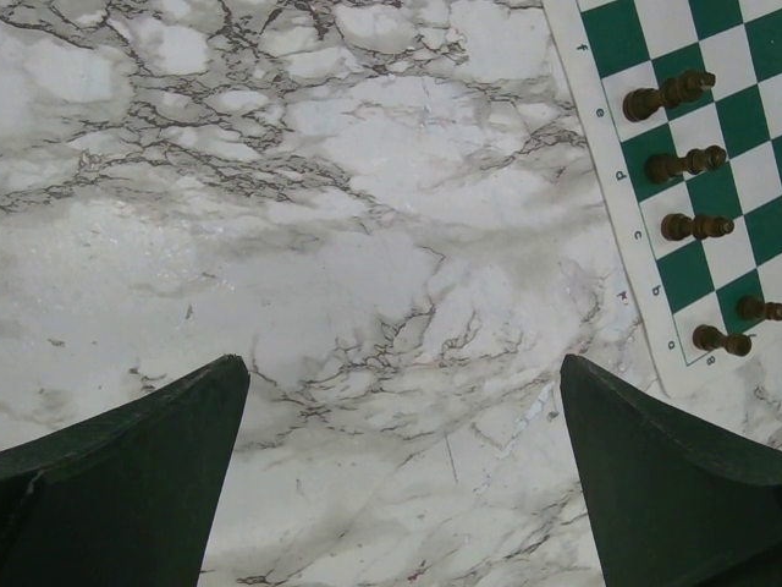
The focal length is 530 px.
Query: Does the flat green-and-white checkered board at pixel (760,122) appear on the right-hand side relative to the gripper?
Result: yes
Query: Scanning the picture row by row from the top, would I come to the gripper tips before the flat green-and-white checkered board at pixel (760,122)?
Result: no
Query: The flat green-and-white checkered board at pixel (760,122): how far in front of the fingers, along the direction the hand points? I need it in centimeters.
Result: 21.9
